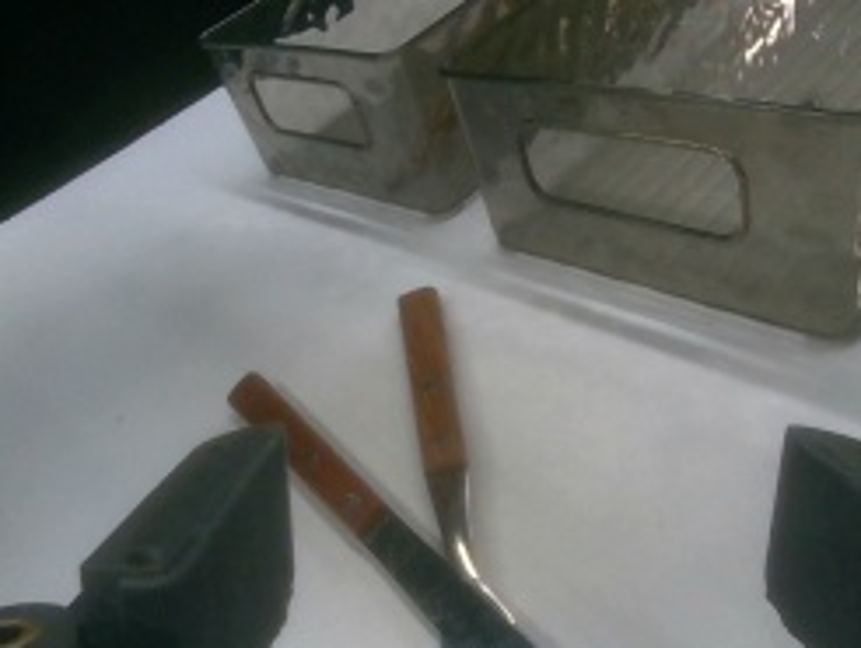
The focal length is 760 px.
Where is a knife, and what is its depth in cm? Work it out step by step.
Pixel: (463, 614)
Endpoints: (424, 616), (465, 578)
Size in pixels = sqrt((465 - 424)**2 + (616 - 578)**2) = 56 px
Physical size ~ 1.5 cm
Depth = focal length * physical size / size in pixels = 760 * 1.5 / 56 = 20.4 cm
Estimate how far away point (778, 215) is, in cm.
21.2
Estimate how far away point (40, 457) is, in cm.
31.1
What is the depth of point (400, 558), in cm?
21.7
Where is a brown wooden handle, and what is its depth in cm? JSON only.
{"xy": [257, 404], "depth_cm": 27.7}
